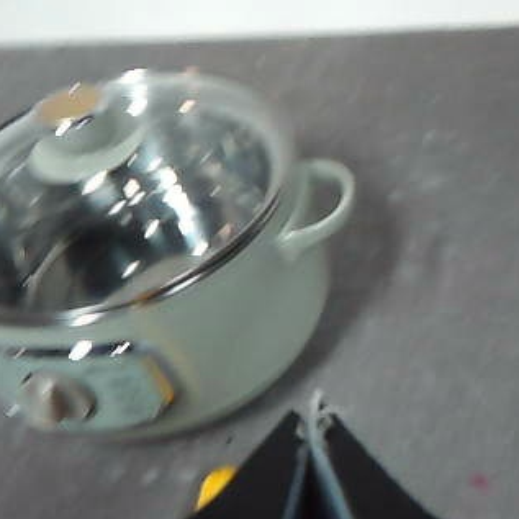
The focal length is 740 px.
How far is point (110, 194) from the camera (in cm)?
54.9
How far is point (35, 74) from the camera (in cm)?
86.2
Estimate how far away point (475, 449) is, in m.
0.442
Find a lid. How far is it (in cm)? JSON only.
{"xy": [95, 205], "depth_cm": 55.4}
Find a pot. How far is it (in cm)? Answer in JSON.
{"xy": [125, 254], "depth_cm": 58.1}
